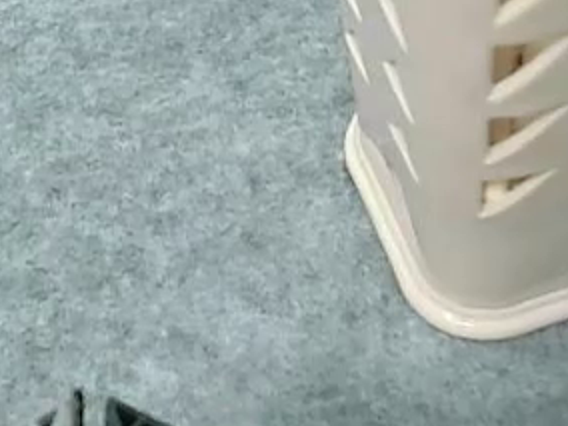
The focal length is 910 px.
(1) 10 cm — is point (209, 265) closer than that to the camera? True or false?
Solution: false
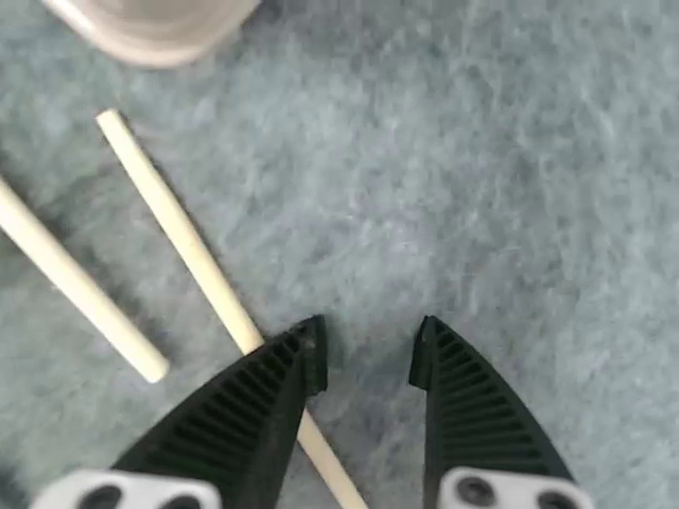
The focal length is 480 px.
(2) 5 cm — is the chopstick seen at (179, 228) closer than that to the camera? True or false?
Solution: false
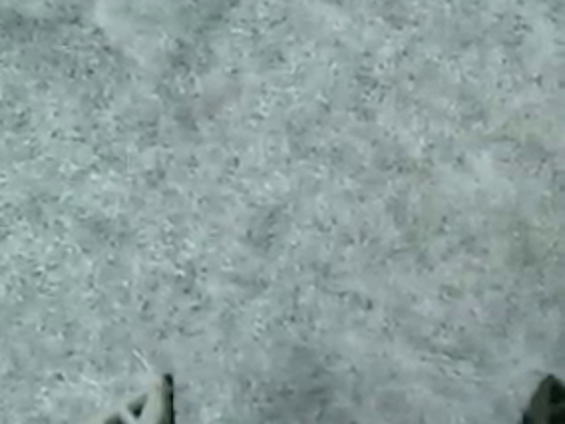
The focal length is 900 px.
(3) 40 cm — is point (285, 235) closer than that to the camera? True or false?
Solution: true
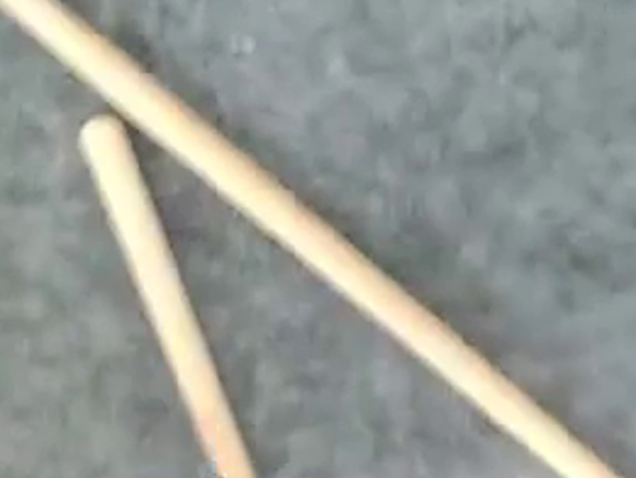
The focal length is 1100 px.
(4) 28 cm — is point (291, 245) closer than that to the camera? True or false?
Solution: true
